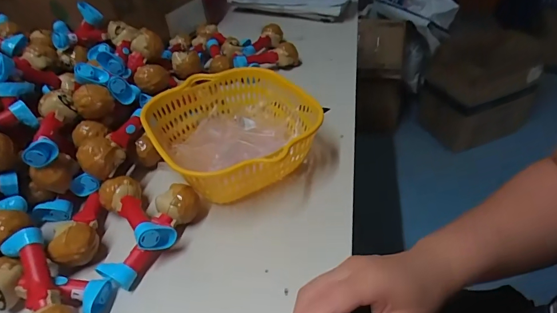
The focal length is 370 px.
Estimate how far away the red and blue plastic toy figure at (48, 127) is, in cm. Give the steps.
Endpoints: (66, 96), (29, 166)
True size ≈ 9.1 cm
Size in pixels = √((66 - 29)² + (166 - 96)²) = 79 px
Depth = focal length × true size / size in pixels = 370 × 9.1 / 79 = 42.6 cm
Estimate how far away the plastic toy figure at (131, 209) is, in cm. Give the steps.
Endpoints: (108, 179), (168, 248)
True size ≈ 9.9 cm
Size in pixels = √((168 - 108)² + (248 - 179)²) = 91 px
Depth = focal length × true size / size in pixels = 370 × 9.9 / 91 = 40.3 cm
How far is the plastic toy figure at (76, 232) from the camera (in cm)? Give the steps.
Endpoints: (97, 179), (62, 264)
True size ≈ 10.1 cm
Size in pixels = √((97 - 62)² + (264 - 179)²) = 92 px
Depth = focal length × true size / size in pixels = 370 × 10.1 / 92 = 40.6 cm
